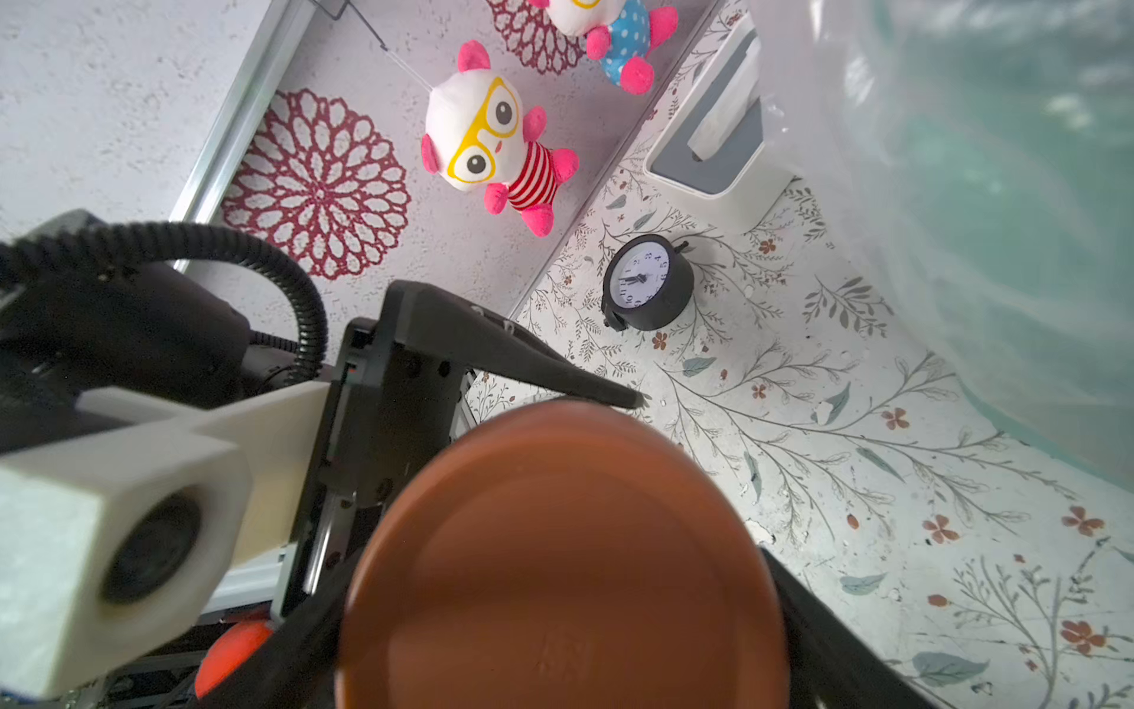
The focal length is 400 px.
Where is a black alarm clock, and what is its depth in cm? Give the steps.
Position in the image: (647, 284)
Endpoints: (604, 282), (693, 282)
Size in pixels = 693 - 604 = 89 px
Real size ≈ 9.2 cm
Depth = focal length * real size / size in pixels = 400 * 9.2 / 89 = 41.3 cm
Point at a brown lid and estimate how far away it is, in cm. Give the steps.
Position in the image: (561, 577)
Endpoints: (364, 554), (760, 554)
Size in pixels = 760 - 364 = 396 px
Real size ≈ 7.1 cm
Depth = focal length * real size / size in pixels = 400 * 7.1 / 396 = 7.2 cm
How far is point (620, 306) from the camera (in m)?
0.410
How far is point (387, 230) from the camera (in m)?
0.548
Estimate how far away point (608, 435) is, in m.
0.070
